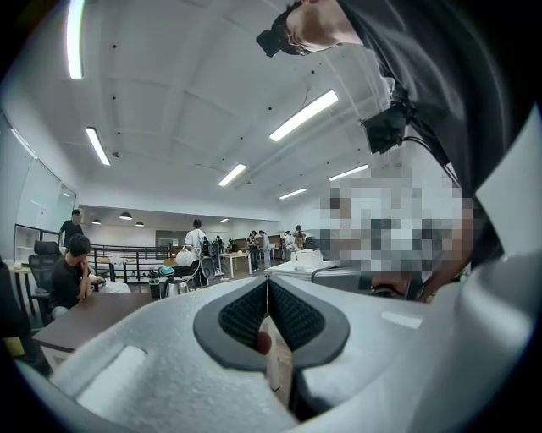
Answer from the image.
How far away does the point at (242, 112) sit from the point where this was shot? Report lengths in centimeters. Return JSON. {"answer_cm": 221.6}
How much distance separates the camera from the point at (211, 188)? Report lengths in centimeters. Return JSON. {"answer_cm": 453.8}
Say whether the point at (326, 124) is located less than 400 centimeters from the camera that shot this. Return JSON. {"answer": true}
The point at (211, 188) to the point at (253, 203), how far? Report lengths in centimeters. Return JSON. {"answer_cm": 191.2}
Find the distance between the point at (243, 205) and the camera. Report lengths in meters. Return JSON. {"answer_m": 5.295}
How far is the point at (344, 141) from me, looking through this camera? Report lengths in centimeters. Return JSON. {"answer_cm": 287.8}
